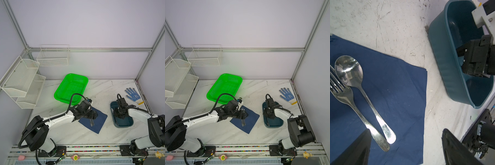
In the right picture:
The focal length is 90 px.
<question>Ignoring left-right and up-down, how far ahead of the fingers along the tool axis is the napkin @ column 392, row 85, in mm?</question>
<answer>That'd be 100mm.</answer>
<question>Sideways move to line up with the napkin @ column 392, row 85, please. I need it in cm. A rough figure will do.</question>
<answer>It comes to 3cm left.</answer>
